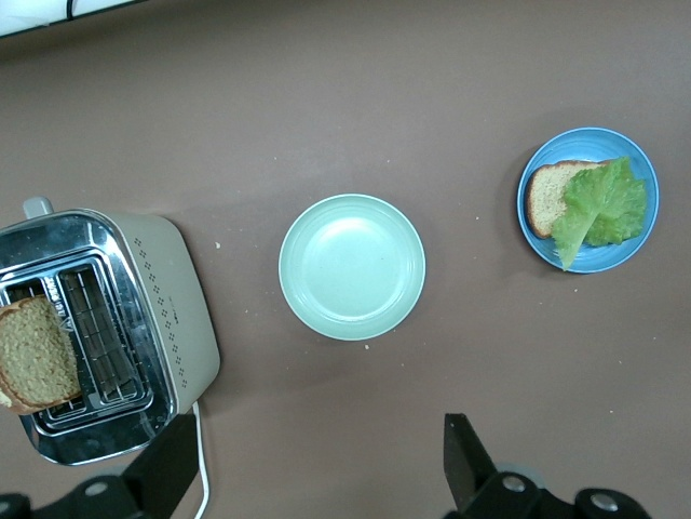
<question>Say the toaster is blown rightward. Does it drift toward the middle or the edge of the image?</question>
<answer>the middle</answer>
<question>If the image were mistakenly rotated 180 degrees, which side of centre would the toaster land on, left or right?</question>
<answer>right</answer>
